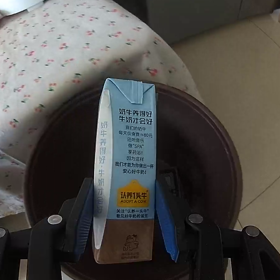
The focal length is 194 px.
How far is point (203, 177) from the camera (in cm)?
27.5
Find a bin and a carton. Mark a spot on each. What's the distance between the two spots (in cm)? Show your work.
Bin: at (203, 132), depth ~ 23.1 cm
Carton: at (127, 170), depth ~ 11.1 cm
Difference in the image plane ~ 10.0 cm
Depth difference = 23.1 - 11.1 = 12.0 cm
Total distance = sqrt(difference in the image plane**2 + depth difference**2) = sqrt(10.0**2 + 12.0**2) = 15.6 cm
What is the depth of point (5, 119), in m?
0.213
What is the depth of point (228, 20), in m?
0.552
